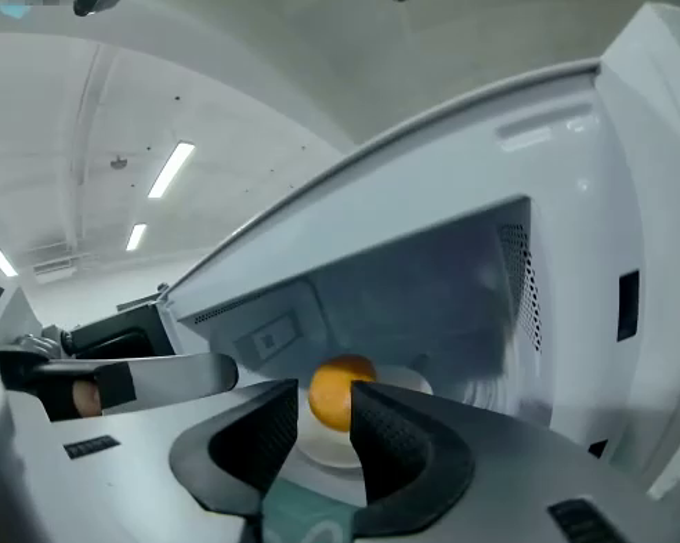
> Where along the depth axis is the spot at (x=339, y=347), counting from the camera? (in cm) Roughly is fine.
The depth is 39 centimetres.
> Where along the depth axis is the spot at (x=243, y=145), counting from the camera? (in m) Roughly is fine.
It's roughly 3.02 metres from the lens.
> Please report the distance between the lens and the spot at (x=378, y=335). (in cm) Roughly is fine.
Roughly 37 centimetres.
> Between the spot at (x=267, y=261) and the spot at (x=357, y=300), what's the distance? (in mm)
About 297 millimetres apart.
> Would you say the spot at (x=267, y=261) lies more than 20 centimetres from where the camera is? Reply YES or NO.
NO
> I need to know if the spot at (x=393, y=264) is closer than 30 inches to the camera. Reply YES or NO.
YES
